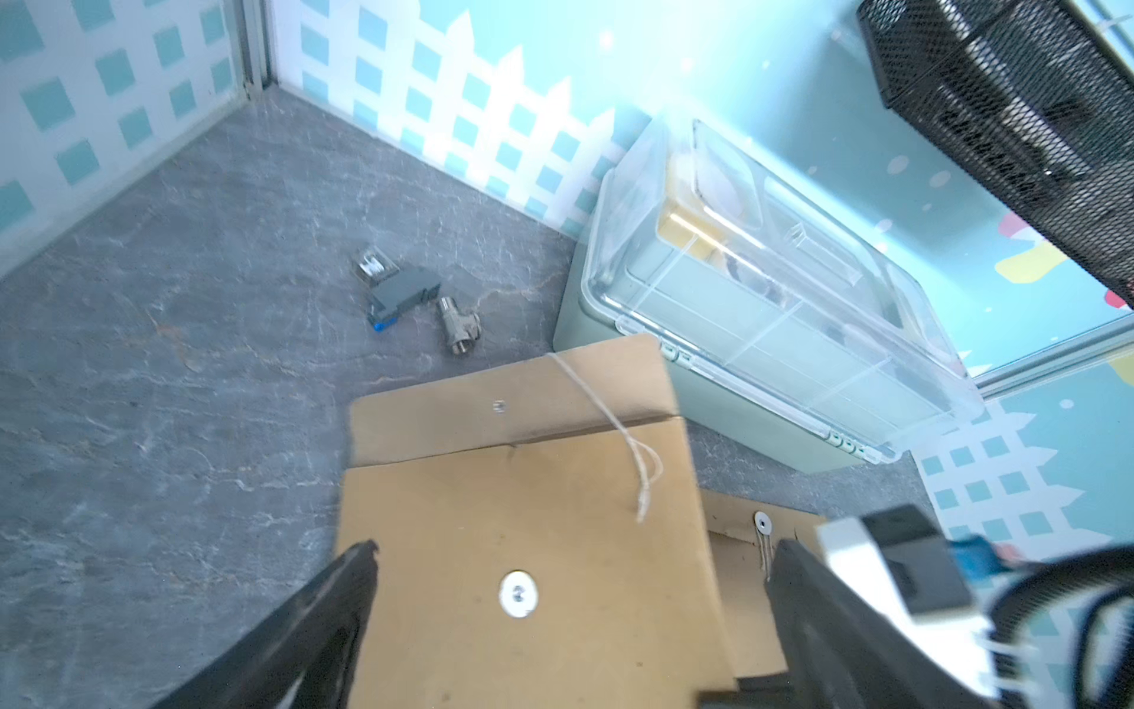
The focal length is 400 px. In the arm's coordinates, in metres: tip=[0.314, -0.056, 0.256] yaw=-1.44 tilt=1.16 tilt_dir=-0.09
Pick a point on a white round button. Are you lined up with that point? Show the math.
White round button: at (518, 592)
Where the gripper would land if lowered straight down: (429, 624)
Gap right in the image: about 0.040 m
Gap up in the image: about 0.013 m
Image right, in the arm's axes = (cos(yaw), sin(yaw)) = (cos(-1.44), sin(-1.44)) = (0.130, -0.991)
Image up, in the arm's axes = (-sin(yaw), cos(yaw)) = (0.991, 0.130)
Move = gap right * image right + gap up * image up = 0.040 * (0.130, -0.991) + 0.013 * (0.991, 0.130) = (0.018, -0.038) m
Target = tip + move = (0.314, -0.056) + (0.018, -0.038) = (0.332, -0.094) m
Length of the move = sqrt(0.018^2 + (-0.038)^2) = 0.042 m
Lined up (within 0.02 m)? 0.042 >= 0.02, so no
